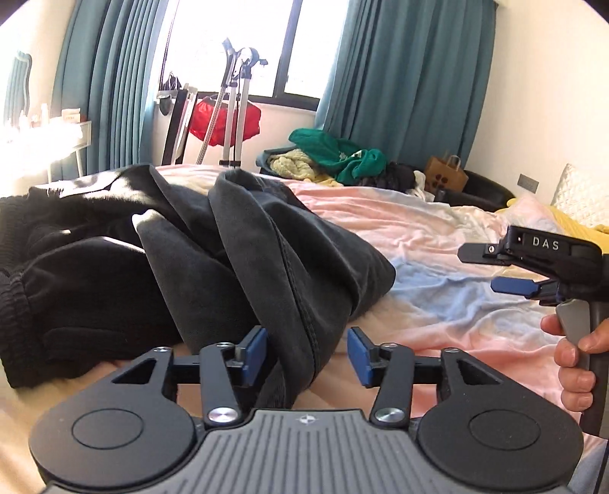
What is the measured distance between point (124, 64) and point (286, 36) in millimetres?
1085

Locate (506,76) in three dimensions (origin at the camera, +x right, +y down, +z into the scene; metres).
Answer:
(1.541, -1.461, 1.424)

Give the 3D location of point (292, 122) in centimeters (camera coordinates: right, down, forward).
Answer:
(-10.3, -95.4, 174.6)

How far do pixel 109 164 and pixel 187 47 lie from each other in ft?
3.199

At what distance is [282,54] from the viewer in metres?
1.548

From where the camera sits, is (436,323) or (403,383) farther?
(436,323)

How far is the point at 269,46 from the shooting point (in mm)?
1527

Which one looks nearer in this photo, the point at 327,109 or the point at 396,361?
the point at 396,361

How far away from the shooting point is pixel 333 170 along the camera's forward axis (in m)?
1.563

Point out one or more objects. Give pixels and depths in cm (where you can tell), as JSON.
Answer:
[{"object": "pastel bedsheet", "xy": [437, 236], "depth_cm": 68.5}, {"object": "dark grey garment", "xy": [266, 243]}, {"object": "black knit garment", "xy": [76, 288]}, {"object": "paper bag", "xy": [445, 175], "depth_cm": 175.5}, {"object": "red bag", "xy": [214, 121], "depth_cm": 110.2}, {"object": "bright dressing table", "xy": [57, 133]}]

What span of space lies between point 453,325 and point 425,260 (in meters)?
0.207

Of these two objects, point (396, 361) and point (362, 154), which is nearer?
point (396, 361)

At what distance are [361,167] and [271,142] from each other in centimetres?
68.2

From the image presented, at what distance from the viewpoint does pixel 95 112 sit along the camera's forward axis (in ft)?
4.088

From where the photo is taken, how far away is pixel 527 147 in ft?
4.607

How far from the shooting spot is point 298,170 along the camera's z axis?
1526 mm

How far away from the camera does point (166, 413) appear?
0.185ft

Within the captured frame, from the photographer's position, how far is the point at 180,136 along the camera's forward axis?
3.402 feet
